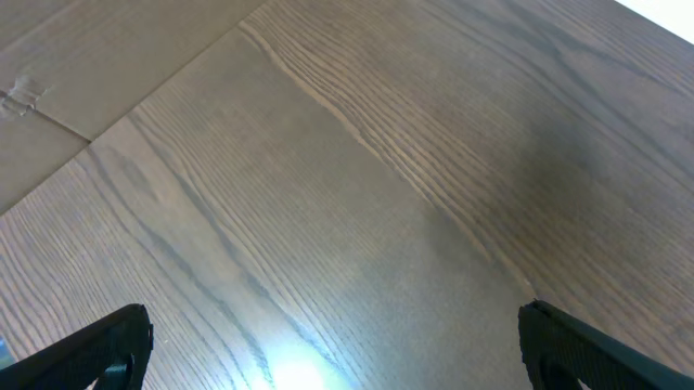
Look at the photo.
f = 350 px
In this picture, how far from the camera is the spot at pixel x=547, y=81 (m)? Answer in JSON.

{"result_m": 0.414}

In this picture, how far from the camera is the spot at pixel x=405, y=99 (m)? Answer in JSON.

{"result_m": 0.429}

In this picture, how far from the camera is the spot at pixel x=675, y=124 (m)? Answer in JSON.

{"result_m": 0.381}

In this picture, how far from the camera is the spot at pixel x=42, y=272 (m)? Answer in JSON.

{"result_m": 0.417}

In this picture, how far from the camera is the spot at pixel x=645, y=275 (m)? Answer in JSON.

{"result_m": 0.340}

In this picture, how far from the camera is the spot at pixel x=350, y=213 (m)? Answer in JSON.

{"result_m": 0.393}

